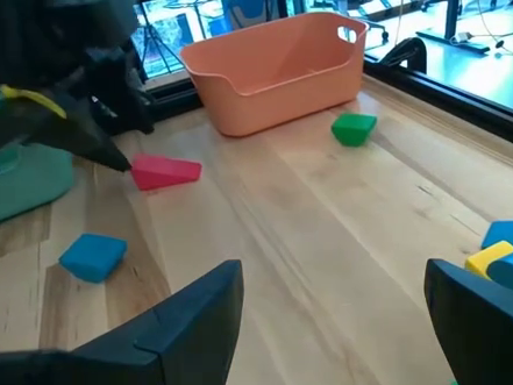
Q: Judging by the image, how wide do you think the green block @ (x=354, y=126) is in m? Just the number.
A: 0.037
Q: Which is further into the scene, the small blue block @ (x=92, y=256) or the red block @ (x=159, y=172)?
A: red block
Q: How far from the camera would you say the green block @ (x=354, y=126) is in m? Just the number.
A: 0.366
